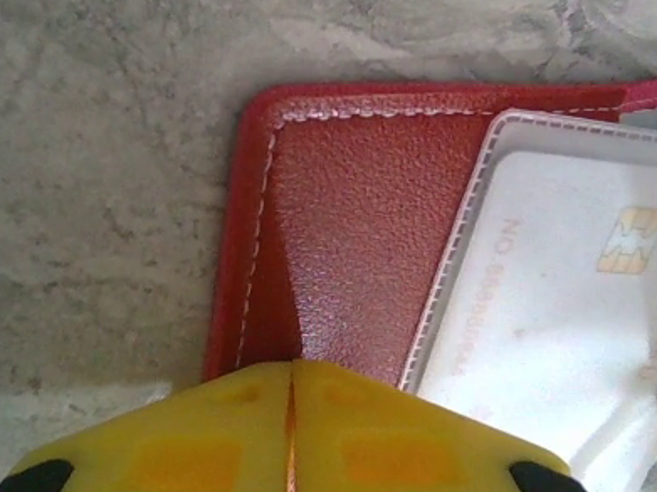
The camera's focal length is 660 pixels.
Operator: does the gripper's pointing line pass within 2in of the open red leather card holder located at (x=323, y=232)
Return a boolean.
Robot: true
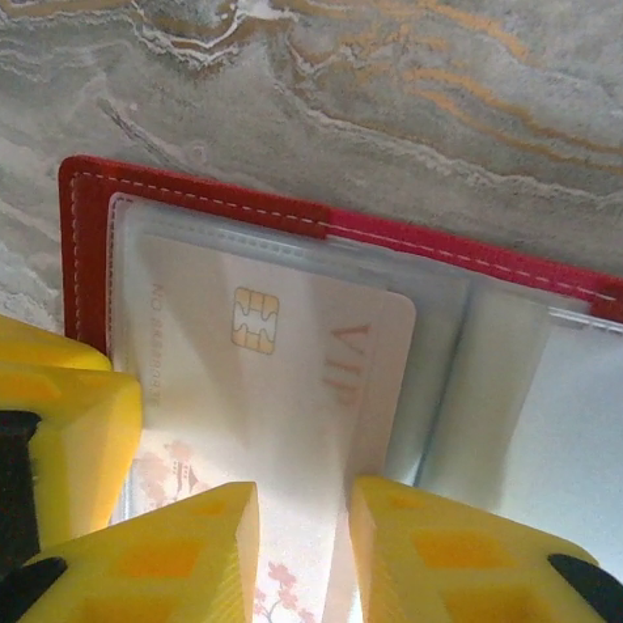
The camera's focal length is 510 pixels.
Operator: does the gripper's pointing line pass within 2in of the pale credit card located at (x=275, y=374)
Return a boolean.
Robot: true
